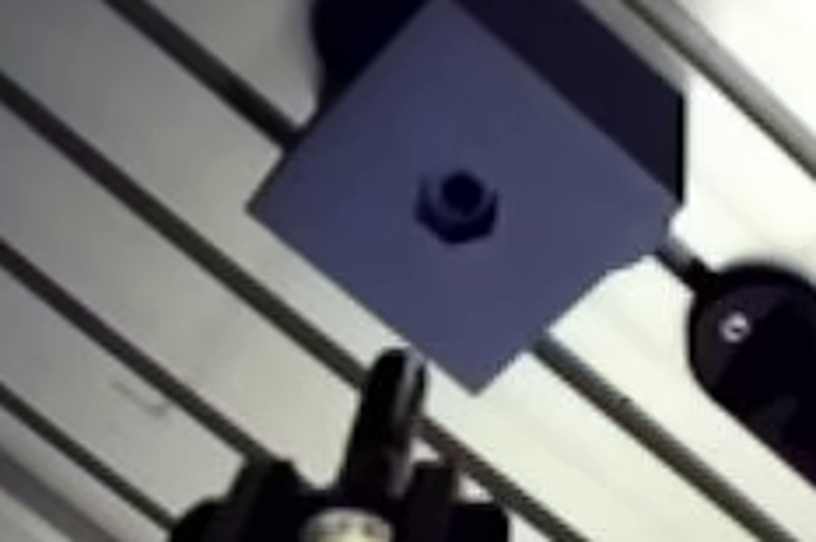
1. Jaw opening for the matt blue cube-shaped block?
0.075m
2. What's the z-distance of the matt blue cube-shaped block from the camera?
0.316m
